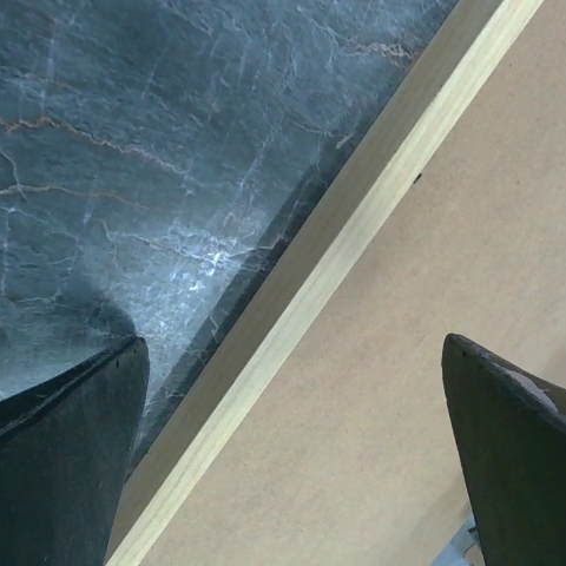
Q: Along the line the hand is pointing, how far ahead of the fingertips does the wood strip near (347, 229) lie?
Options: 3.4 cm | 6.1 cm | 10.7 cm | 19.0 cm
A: 3.4 cm
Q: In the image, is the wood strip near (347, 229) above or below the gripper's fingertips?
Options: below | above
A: above
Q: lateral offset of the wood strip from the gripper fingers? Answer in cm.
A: 1.7 cm to the right
